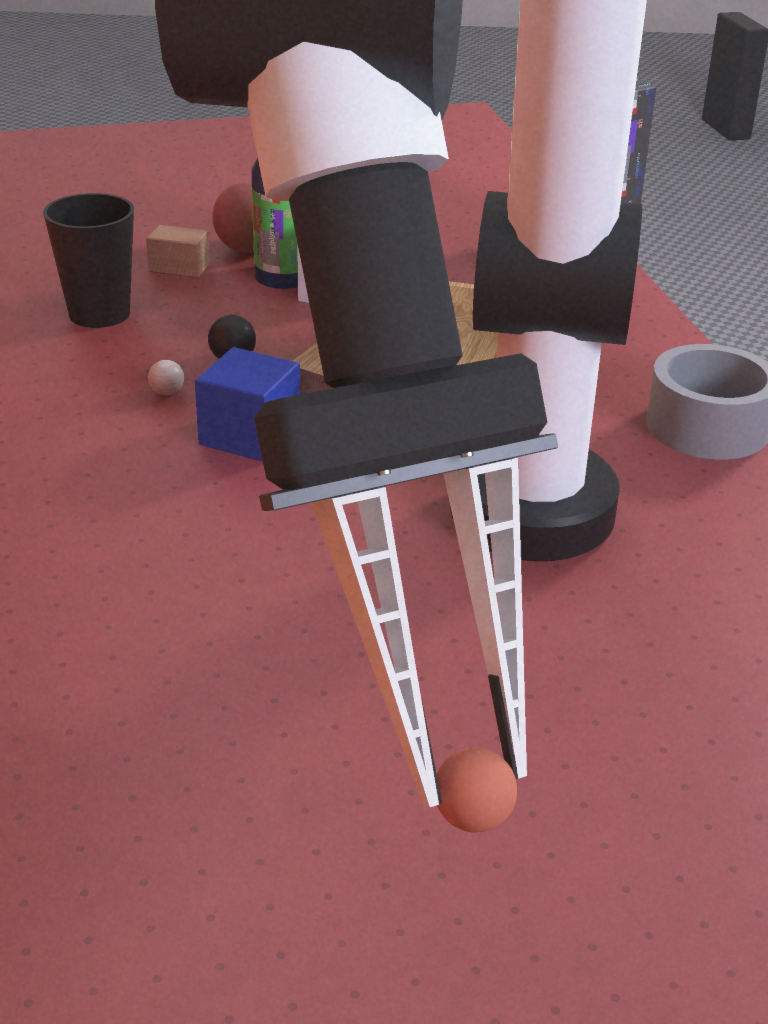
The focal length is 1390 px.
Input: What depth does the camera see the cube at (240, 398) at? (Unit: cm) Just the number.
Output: 101.4
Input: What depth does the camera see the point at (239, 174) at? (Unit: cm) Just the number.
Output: 151.2
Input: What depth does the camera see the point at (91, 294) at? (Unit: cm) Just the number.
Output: 118.7
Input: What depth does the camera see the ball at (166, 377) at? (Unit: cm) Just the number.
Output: 109.7
